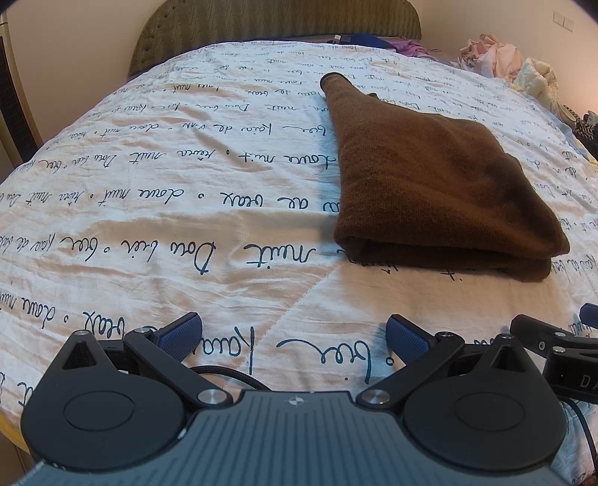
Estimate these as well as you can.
The point at (248, 441) sits 46 millimeters from the camera.
Checking the point at (435, 192) against the point at (122, 334), the one with less depth is the point at (122, 334).
Between the point at (530, 309) and the point at (494, 128), the object deeper in the scene is the point at (494, 128).
Looking through the camera, the point at (61, 300) is about 147 millimeters away.
